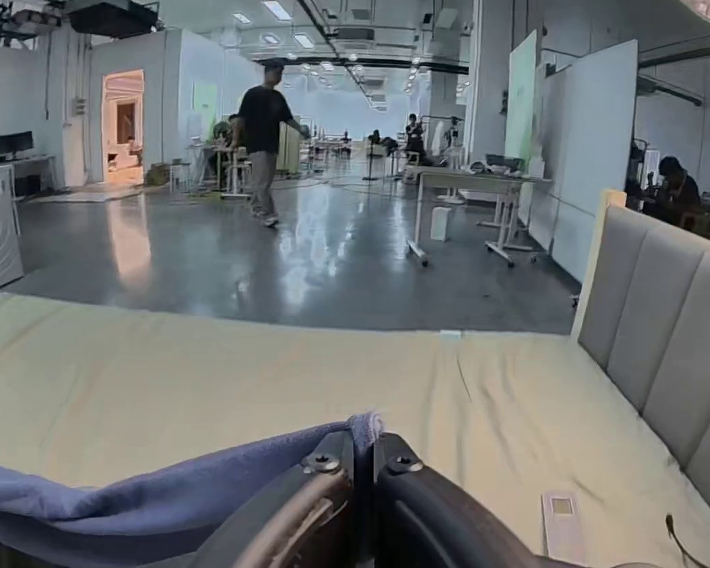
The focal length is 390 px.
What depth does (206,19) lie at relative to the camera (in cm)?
582.9

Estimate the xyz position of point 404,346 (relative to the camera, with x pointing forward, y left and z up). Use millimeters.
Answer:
(824, -107, -137)

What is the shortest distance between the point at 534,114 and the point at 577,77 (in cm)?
65.8

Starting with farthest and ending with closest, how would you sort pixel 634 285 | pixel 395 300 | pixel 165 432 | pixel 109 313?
pixel 395 300, pixel 109 313, pixel 634 285, pixel 165 432

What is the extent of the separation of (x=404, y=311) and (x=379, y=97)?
554.8cm

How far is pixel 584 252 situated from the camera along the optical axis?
2527 millimetres

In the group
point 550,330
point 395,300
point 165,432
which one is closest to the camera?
point 165,432

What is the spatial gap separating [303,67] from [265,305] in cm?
585.1

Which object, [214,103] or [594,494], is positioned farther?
[214,103]

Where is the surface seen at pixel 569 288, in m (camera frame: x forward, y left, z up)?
(2.540, -1.562, -0.040)

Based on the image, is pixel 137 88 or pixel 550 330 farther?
pixel 137 88

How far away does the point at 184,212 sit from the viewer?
4.33 metres

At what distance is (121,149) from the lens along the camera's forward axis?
615.8 cm

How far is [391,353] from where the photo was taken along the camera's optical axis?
798 millimetres

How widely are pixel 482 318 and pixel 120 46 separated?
7.58 meters

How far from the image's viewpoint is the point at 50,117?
5.22 m

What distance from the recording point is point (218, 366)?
0.71 metres

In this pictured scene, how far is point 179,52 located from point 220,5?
4.474 ft

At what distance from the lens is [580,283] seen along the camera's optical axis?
8.577 feet

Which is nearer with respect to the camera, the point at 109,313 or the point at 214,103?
the point at 109,313

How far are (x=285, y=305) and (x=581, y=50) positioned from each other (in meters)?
6.79

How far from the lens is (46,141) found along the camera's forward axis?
211.28 inches

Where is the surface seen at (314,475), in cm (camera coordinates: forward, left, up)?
(8.3, 1.0, -4.5)
